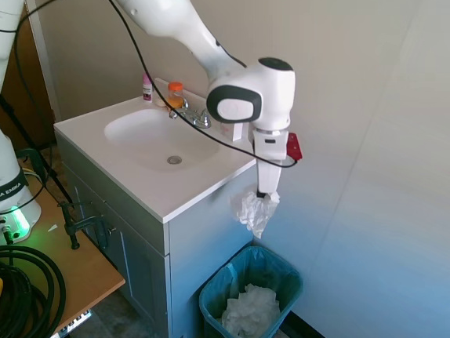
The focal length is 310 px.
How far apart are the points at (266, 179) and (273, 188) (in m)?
0.025
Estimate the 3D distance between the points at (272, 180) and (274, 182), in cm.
0.6
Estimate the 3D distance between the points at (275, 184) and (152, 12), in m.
0.402
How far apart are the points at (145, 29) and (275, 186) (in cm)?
39.6
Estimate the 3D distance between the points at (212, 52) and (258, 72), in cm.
13.4
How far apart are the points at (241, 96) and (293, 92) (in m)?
0.107
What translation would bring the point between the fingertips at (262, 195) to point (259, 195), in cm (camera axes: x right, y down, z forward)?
-1.0, -0.1, -0.9
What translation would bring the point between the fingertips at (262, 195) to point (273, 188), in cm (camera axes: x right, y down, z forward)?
-0.6, -3.5, -14.4
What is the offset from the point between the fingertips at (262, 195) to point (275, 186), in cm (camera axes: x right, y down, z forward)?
-0.2, -4.0, -14.7
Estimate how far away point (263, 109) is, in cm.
61.1
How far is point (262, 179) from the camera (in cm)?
63.7
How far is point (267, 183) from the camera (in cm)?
63.9
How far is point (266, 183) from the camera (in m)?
0.640
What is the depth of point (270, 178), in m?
0.633
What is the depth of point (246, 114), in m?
0.604
